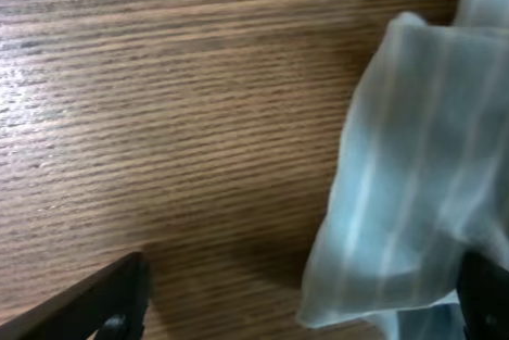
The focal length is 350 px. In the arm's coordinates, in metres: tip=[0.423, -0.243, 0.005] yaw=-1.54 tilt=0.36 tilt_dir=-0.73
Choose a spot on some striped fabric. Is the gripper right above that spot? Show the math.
Striped fabric: at (495, 165)
Going straight down, the gripper lands at: (292, 245)
Offset right in the picture ~ 0.056 m
Offset up in the picture ~ 0.027 m
Picture right, in the arm's axes = (cos(yaw), sin(yaw)) = (cos(-1.54), sin(-1.54)) = (0.031, -1.000)
Picture up, in the arm's axes = (-sin(yaw), cos(yaw)) = (1.000, 0.031)
Move = offset right * picture right + offset up * picture up = 0.056 * (0.031, -1.000) + 0.027 * (1.000, 0.031) = (0.029, -0.055) m
Goal = tip + move = (0.423, -0.243) + (0.029, -0.055) = (0.452, -0.298) m
Length of the move = sqrt(0.029**2 + (-0.055)**2) = 0.062 m
Lined up (within 0.02 m)? 0.062 >= 0.02, so no
